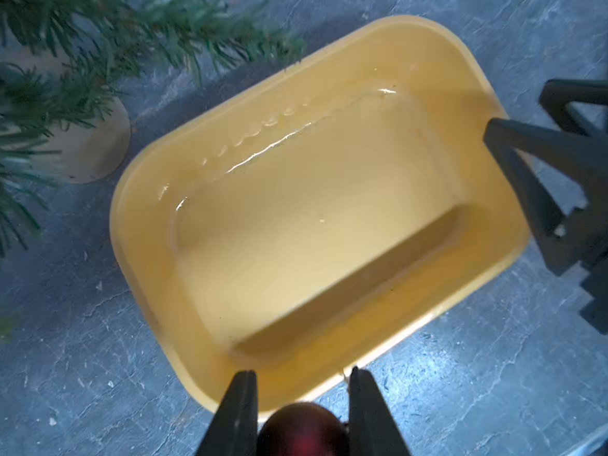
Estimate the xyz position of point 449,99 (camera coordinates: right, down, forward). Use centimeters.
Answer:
(10.8, -8.9, 26.1)

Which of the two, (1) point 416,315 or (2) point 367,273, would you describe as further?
(2) point 367,273

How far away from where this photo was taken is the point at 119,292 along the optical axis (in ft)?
0.83

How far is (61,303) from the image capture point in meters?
0.25

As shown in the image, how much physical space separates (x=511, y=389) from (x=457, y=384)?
0.140 ft

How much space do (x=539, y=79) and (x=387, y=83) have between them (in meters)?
0.14

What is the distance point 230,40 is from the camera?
0.12 metres

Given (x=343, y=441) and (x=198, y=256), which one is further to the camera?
(x=198, y=256)

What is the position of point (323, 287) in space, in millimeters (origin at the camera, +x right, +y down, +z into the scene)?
(15, 43, 265)

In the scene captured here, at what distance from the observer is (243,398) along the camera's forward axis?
78 millimetres

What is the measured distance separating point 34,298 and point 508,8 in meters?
0.45

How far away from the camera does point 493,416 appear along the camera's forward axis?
265mm

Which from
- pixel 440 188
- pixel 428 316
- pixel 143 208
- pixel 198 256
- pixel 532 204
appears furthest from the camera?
pixel 440 188

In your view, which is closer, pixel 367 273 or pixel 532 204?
pixel 532 204

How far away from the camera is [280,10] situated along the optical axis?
29.3 centimetres

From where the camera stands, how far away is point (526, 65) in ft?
1.01

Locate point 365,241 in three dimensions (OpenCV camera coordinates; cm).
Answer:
(4.8, 1.0, 27.3)

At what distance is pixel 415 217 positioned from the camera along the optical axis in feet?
0.92

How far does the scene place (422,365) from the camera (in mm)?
265

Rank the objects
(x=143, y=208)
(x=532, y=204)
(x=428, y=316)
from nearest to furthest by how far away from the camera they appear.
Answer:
1. (x=532, y=204)
2. (x=428, y=316)
3. (x=143, y=208)

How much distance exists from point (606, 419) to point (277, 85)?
0.34 meters

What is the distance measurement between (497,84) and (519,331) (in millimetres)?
194

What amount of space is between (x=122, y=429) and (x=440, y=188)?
292mm
